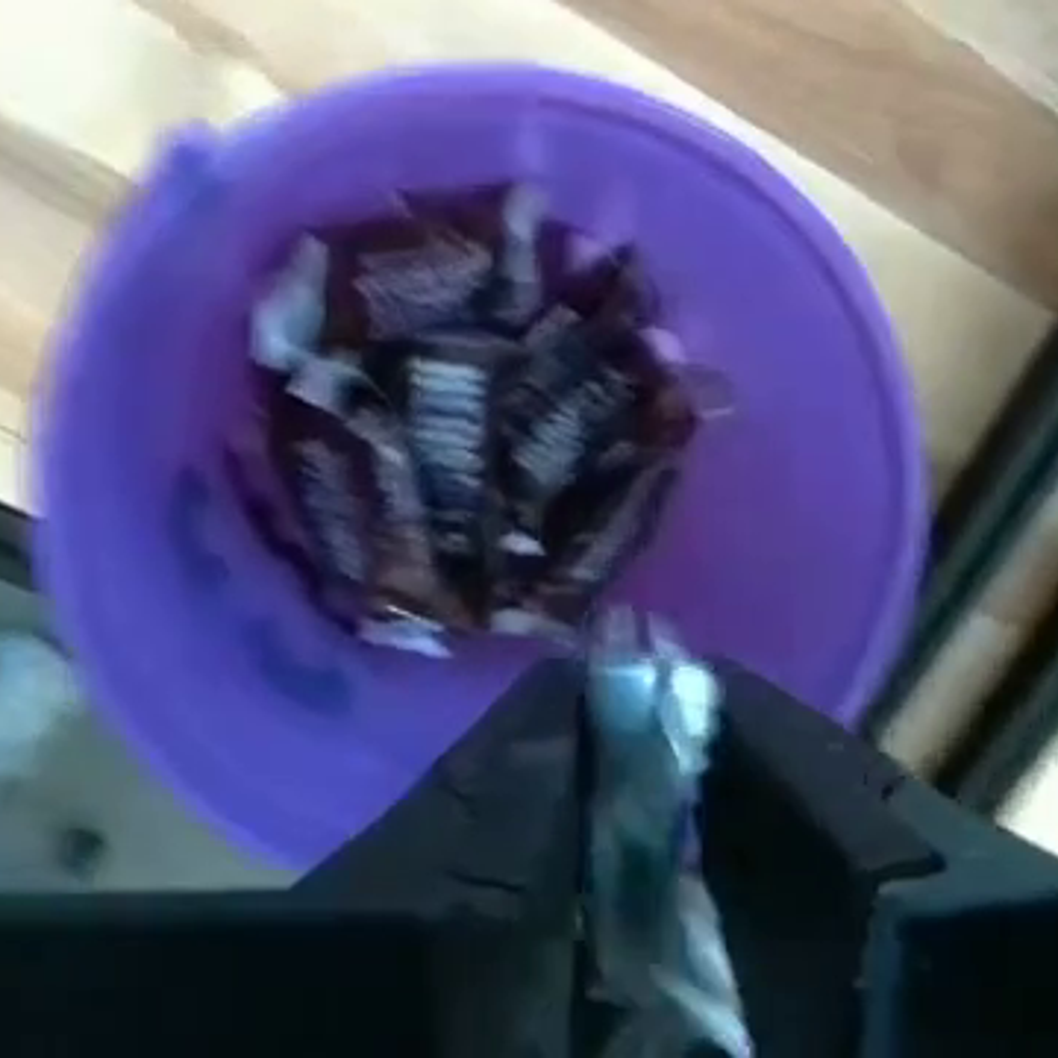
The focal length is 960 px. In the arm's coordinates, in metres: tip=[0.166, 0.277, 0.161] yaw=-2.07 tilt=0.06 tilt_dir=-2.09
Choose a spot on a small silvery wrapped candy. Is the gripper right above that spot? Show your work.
Small silvery wrapped candy: at (645, 706)
Where the gripper would land: (649, 692)
Offset right in the image: about -0.003 m
Offset up in the image: about 0.010 m
Image right, in the arm's axes = (cos(yaw), sin(yaw)) = (cos(-2.07), sin(-2.07)) = (-0.479, -0.878)
Image up, in the arm's axes = (-sin(yaw), cos(yaw)) = (0.878, -0.479)
Move = offset right * image right + offset up * image up = -0.003 * (-0.479, -0.878) + 0.010 * (0.878, -0.479) = (0.010, -0.002) m
New position = tip + move = (0.166, 0.277) + (0.010, -0.002) = (0.176, 0.275) m
Length of the move = sqrt(0.010^2 + (-0.002)^2) = 0.010 m
Lined up (within 0.02 m)? 0.010 < 0.02, so yes
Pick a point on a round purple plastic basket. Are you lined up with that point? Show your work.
Round purple plastic basket: at (157, 589)
Where the gripper would land: (649, 692)
Offset right in the image: about -0.082 m
Offset up in the image: about -0.019 m, ignoring height (the point only appears above the landing spot because of the viewpoint)
Image right, in the arm's axes = (cos(yaw), sin(yaw)) = (cos(-2.07), sin(-2.07)) = (-0.479, -0.878)
Image up, in the arm's axes = (-sin(yaw), cos(yaw)) = (0.878, -0.479)
Move = offset right * image right + offset up * image up = -0.082 * (-0.479, -0.878) + (-0.019) * (0.878, -0.479) = (0.023, 0.081) m
New position = tip + move = (0.166, 0.277) + (0.023, 0.081) = (0.189, 0.358) m
Length of the move = sqrt(0.023^2 + 0.081^2) = 0.084 m
Lined up (within 0.02 m)? 0.084 >= 0.02, so no
